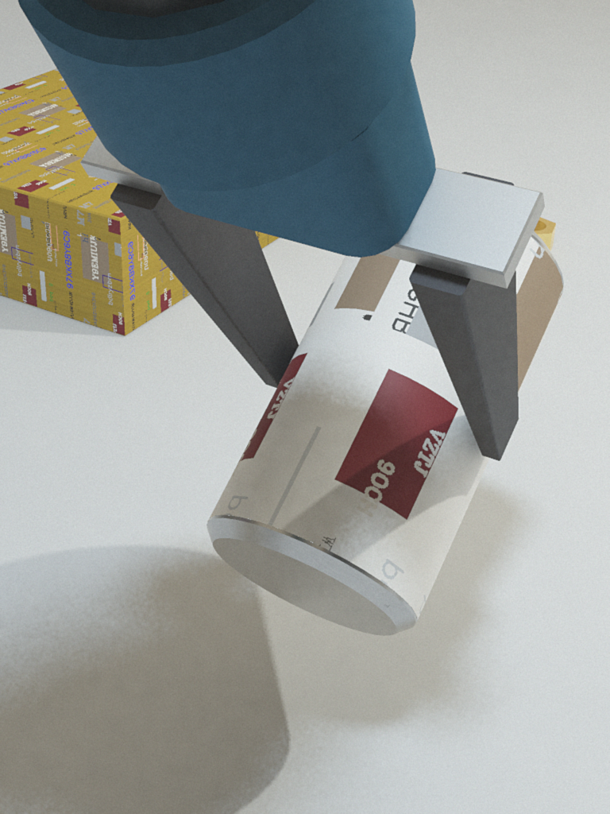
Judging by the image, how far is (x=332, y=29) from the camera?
215 millimetres

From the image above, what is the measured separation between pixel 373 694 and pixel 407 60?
0.226 meters

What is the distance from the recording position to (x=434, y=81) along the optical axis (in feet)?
3.167

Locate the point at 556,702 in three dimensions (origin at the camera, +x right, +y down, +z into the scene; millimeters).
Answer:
(79, 93, 406)

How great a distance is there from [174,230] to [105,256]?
0.281 metres

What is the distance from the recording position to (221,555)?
0.378 metres

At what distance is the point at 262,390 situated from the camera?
56.6cm

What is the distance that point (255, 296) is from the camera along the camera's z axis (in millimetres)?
361

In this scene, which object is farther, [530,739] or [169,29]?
[530,739]

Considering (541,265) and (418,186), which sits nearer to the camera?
(418,186)

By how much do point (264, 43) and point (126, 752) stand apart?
24.1cm

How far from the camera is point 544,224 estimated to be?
27.69 inches

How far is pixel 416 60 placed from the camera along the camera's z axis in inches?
39.86

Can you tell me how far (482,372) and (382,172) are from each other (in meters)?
0.073

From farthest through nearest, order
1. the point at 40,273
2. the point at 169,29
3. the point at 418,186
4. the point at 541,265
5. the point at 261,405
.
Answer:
the point at 40,273 > the point at 261,405 > the point at 541,265 > the point at 418,186 > the point at 169,29

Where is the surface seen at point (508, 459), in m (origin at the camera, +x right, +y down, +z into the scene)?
(0.083, 0.021, 0.525)

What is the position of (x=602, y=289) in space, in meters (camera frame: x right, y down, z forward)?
(0.153, -0.060, 0.665)

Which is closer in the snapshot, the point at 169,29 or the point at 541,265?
the point at 169,29

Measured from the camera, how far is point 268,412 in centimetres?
37.1

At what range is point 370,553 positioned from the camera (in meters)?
0.341

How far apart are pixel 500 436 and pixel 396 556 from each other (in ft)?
0.146

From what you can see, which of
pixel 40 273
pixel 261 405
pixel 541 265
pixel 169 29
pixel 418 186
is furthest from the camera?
pixel 40 273

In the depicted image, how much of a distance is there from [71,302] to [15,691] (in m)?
0.252
